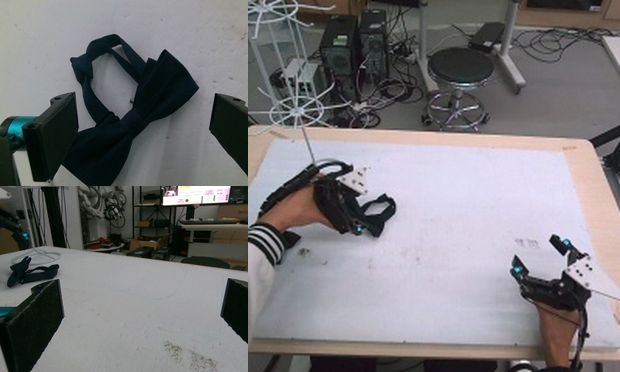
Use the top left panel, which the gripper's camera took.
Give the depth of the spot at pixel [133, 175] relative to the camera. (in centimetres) 14 cm
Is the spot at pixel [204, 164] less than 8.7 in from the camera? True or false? true
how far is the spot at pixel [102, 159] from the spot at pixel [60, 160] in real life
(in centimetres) 6 cm
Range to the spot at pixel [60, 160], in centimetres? 8 cm
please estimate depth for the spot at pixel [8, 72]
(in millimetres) 187 mm
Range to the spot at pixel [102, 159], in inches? 5 in
